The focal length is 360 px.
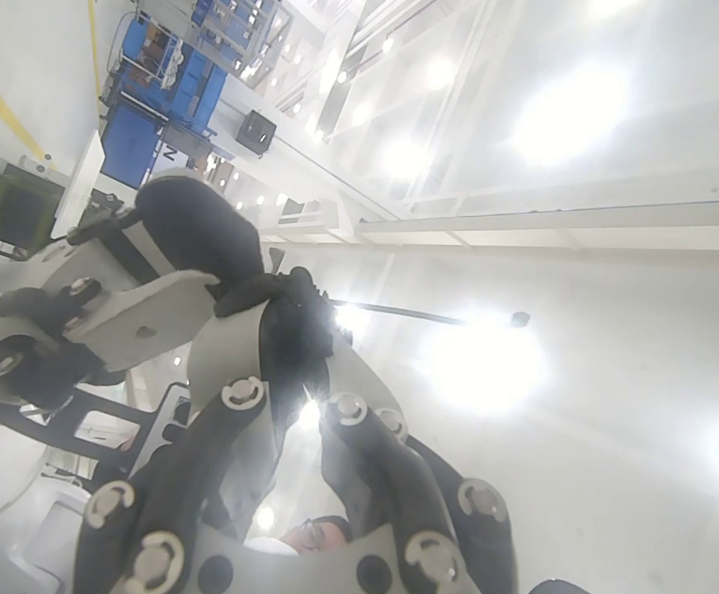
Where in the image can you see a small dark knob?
(522, 318)

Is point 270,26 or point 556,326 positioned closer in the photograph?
point 556,326

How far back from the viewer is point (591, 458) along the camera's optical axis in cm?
271.3

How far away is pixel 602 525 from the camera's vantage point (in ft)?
8.318

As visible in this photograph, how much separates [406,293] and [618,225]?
2.202 meters

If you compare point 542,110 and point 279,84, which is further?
point 279,84

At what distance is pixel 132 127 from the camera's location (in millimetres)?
4811

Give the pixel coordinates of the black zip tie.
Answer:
(422, 313)

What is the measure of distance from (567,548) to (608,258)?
6.783 feet

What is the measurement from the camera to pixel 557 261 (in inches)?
133.64

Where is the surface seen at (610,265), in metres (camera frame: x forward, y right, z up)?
(3.095, 1.817, 0.218)

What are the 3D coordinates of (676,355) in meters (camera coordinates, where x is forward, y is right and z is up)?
(2.617, 1.922, -0.384)

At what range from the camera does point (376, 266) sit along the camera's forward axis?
5.274 meters

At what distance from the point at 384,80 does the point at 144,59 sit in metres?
3.391

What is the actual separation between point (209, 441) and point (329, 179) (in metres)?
6.054

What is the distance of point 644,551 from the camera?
2.361m

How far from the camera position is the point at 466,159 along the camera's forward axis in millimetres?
4348

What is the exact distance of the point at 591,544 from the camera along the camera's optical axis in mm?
2535

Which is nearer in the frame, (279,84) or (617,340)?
(617,340)
